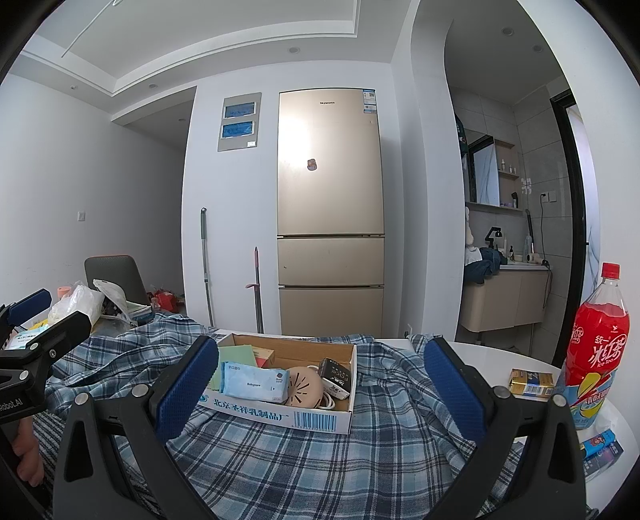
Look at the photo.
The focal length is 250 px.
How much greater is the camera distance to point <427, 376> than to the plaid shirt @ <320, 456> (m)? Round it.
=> around 0.1 m
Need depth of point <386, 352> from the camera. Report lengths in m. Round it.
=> around 0.4 m
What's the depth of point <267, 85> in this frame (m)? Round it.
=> around 1.6 m
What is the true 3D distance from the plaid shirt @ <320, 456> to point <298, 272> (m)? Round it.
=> around 1.0 m
